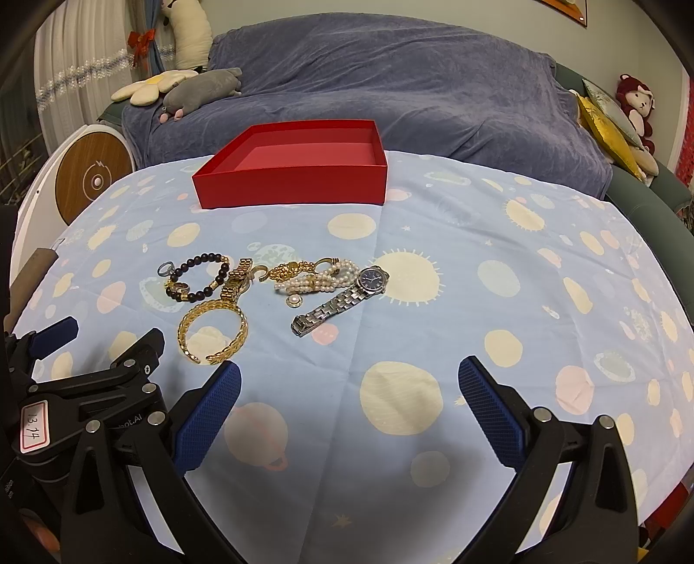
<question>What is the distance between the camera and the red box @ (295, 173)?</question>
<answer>27.7 cm</answer>
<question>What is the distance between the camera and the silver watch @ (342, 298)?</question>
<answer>20.9 cm</answer>
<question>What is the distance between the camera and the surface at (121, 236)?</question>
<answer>28.2 cm</answer>
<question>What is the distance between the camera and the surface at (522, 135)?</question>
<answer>70.6 cm</answer>
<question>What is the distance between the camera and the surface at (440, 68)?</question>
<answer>89.4 cm</answer>
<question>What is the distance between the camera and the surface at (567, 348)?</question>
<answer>16.9 cm</answer>
